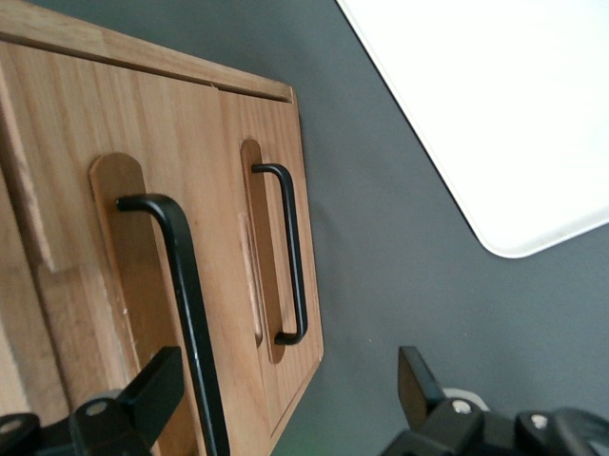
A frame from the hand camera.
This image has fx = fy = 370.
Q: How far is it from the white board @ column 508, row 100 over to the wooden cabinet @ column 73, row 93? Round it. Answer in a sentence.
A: The Euclidean distance from the white board @ column 508, row 100 to the wooden cabinet @ column 73, row 93 measures 36 centimetres.
